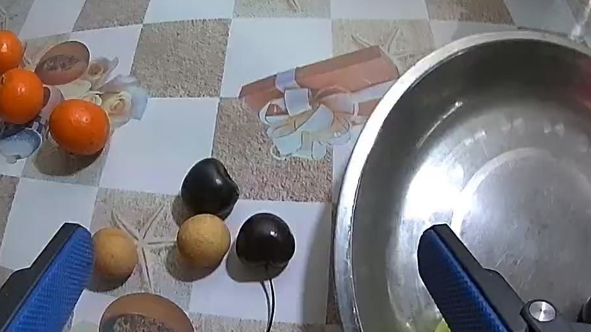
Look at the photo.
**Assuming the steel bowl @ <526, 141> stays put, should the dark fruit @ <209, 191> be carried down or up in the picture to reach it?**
up

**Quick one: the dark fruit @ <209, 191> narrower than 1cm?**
No.

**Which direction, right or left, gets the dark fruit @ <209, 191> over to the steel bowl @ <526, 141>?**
right

